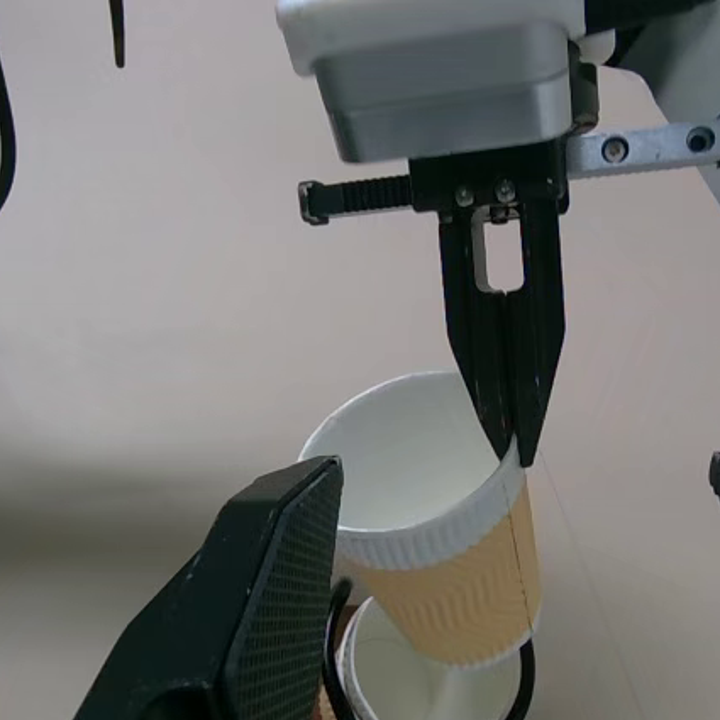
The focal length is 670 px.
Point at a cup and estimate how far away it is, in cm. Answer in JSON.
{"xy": [434, 520], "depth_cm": 18.3}
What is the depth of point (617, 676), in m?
0.386
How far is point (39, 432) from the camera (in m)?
0.377
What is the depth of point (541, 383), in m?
0.176
